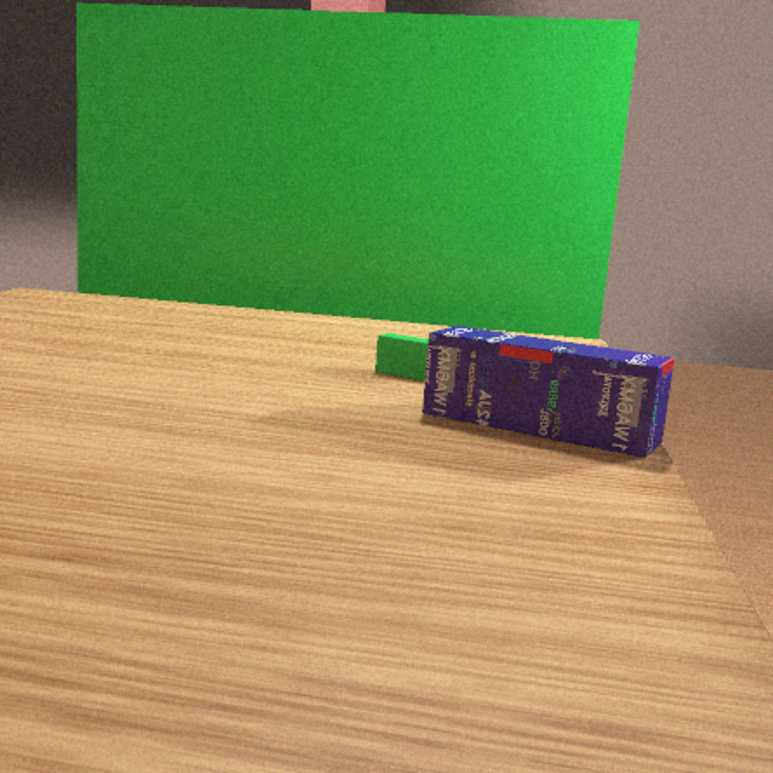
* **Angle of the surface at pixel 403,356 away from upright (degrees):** 0°
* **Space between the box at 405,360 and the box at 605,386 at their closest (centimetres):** 7.0 cm
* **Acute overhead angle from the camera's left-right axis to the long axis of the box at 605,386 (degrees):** 28°
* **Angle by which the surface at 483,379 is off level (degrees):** 90°
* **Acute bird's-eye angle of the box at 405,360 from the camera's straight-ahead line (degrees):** 61°
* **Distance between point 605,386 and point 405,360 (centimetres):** 23.1 cm
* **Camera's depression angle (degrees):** 13°
